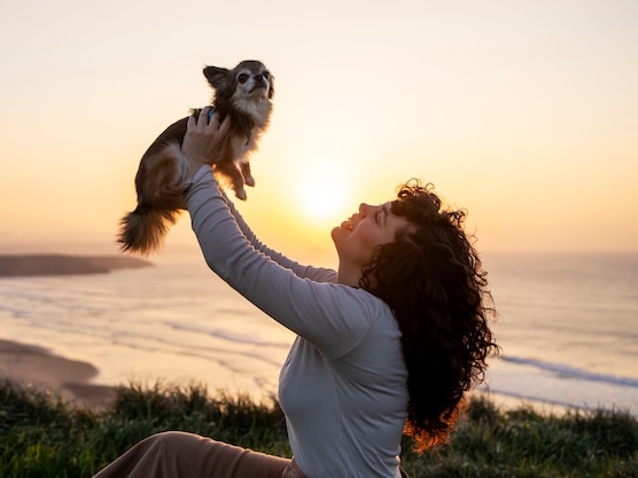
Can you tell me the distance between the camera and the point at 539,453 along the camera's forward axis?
19.0ft

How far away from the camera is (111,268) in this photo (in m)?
49.3

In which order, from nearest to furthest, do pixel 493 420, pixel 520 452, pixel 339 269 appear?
1. pixel 339 269
2. pixel 520 452
3. pixel 493 420

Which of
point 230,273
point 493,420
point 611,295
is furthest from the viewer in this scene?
point 611,295

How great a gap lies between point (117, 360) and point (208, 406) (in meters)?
6.88

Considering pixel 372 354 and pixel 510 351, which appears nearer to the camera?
pixel 372 354

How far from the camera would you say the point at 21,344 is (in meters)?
13.4

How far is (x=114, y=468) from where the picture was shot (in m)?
2.45

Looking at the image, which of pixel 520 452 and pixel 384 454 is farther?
pixel 520 452

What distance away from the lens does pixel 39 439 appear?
5.08 meters

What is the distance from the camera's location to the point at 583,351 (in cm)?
1764

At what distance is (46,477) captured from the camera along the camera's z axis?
14.0ft

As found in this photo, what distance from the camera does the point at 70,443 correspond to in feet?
16.3

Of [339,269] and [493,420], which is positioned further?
[493,420]

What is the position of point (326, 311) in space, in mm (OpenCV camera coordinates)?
(21, 209, 1912)

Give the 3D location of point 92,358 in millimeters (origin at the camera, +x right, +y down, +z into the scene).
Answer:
(-4364, 2298, 12622)

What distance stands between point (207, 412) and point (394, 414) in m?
4.45

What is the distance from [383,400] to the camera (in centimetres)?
213

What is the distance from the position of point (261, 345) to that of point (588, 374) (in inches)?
291

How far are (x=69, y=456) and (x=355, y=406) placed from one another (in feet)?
10.4

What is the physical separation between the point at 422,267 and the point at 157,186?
3.85ft

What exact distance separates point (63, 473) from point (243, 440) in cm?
201

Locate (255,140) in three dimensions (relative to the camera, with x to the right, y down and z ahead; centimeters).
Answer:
(-32, -49, 329)
